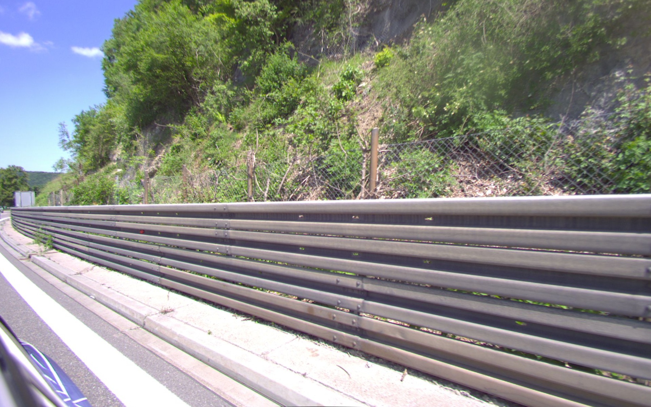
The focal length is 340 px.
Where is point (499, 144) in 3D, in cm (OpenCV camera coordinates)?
(282, -88, 534)

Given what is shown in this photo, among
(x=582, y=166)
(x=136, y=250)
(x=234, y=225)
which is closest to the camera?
(x=234, y=225)

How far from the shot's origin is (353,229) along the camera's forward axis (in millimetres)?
2865

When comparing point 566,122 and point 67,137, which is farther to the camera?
point 67,137

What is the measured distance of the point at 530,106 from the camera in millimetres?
5951

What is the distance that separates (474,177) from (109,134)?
48.4 m

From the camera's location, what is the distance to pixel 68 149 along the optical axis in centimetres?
4697

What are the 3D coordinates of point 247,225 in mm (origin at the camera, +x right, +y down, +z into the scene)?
(-812, 246, 3769)

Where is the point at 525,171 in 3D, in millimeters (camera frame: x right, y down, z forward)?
(3187, -463, 5261)

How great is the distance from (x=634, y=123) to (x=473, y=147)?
2110 mm

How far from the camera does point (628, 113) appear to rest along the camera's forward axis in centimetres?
489

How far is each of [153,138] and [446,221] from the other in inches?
958

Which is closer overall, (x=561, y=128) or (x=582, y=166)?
(x=582, y=166)

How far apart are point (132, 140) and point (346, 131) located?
23026mm

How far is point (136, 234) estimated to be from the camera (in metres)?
5.91

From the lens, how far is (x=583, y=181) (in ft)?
15.1

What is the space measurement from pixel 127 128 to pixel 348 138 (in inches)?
914

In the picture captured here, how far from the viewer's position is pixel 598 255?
1.83 m

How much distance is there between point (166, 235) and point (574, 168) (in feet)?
19.9

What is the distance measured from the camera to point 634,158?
3815 mm

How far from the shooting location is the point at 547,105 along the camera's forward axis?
570 centimetres

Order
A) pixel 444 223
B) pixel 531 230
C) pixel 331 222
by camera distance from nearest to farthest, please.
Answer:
pixel 531 230
pixel 444 223
pixel 331 222

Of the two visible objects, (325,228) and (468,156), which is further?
(468,156)
